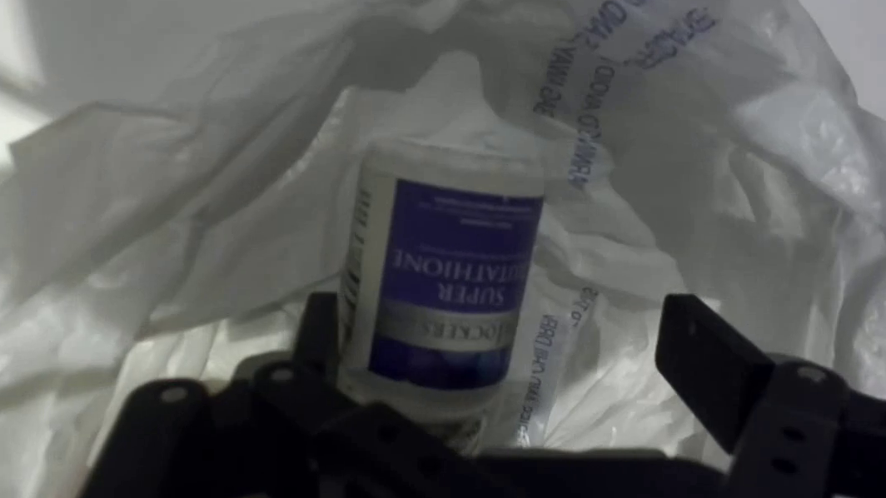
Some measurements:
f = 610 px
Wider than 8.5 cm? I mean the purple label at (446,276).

Nope.

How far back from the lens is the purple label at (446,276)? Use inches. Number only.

5.5

